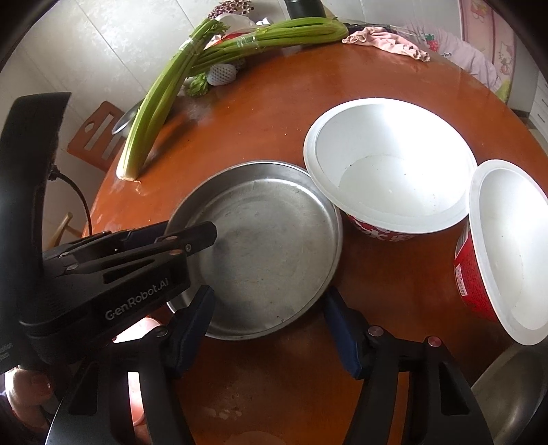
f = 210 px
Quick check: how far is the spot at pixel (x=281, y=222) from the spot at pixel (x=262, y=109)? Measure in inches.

7.3 in

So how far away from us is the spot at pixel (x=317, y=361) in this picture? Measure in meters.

0.111 m

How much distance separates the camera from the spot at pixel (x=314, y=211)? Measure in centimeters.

14.8 cm

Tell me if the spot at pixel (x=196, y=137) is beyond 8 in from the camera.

yep

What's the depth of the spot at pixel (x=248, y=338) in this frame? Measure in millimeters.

113 mm

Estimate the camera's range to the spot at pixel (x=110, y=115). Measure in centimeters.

78.0 cm

